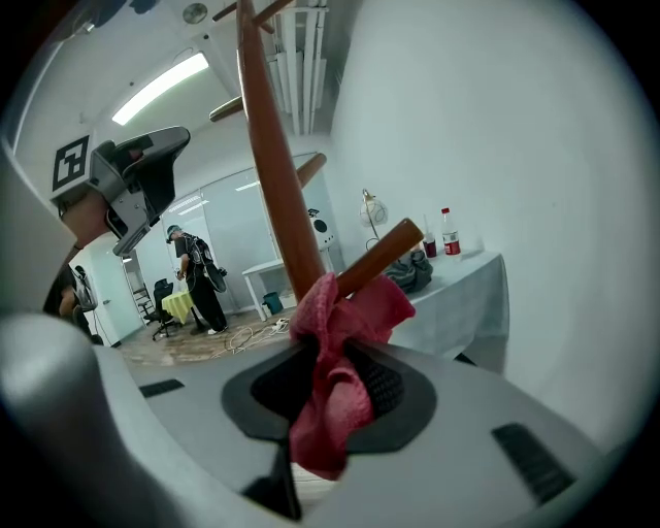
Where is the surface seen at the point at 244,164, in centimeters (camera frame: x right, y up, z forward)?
(-142.3, 161.9, 212.3)

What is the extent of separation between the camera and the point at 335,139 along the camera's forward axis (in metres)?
2.06

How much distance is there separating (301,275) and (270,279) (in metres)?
2.57

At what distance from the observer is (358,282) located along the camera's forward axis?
0.11 m

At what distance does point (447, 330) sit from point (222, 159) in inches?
133.29

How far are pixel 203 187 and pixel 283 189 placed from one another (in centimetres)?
317.2

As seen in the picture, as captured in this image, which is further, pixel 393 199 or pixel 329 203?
pixel 329 203

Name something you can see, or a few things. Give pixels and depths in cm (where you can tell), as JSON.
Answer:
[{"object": "pole", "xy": [270, 155], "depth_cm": 10.8}, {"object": "cloth", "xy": [335, 351]}, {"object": "slanted peg", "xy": [381, 255], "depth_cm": 11.1}, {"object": "person", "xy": [196, 272], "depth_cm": 179.9}]

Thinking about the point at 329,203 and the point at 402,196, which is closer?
the point at 402,196

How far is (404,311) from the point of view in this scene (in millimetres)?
119

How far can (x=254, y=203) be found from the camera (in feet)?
7.55

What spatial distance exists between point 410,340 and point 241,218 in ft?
8.97

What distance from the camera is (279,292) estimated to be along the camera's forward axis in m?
2.55

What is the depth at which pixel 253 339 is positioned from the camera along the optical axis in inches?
65.18

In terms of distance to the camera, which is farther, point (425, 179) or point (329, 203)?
point (329, 203)

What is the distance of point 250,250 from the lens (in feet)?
7.95

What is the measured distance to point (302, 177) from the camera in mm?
155

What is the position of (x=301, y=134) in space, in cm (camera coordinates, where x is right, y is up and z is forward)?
(-50.2, 216.7, 217.3)
